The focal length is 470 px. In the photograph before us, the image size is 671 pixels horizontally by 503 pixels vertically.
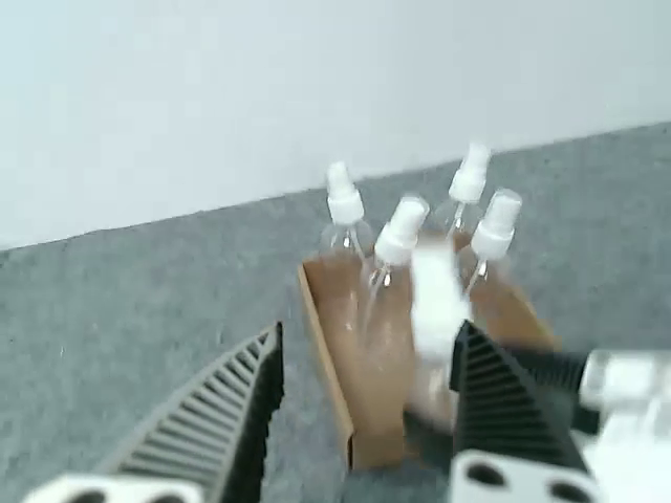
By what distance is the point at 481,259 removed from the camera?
0.322 meters

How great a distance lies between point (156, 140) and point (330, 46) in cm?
19.3

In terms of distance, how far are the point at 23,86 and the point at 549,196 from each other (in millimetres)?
512

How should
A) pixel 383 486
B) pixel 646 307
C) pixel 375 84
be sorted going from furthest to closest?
pixel 375 84
pixel 646 307
pixel 383 486

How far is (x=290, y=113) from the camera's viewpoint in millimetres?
492

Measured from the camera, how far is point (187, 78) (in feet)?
1.439

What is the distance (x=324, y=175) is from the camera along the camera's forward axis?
1.814 ft

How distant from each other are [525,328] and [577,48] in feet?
1.272

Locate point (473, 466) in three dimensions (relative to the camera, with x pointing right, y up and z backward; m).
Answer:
(0.022, -0.033, -0.074)

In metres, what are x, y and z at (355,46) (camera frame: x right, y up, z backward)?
(0.021, 0.205, -0.470)

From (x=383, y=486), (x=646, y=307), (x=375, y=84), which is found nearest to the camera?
(x=383, y=486)

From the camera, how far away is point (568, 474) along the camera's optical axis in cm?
7.3

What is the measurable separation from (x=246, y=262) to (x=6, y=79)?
25.1 centimetres

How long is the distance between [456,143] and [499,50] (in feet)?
0.361

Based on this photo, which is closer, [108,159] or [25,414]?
[25,414]

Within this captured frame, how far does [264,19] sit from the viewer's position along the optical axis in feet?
1.405

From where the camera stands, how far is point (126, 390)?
0.355 metres

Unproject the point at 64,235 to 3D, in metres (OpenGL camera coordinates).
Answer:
(-0.281, 0.019, -0.494)

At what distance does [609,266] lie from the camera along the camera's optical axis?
0.424m

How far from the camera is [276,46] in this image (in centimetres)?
44.6

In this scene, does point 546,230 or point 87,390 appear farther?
point 546,230

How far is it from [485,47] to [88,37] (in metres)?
0.391
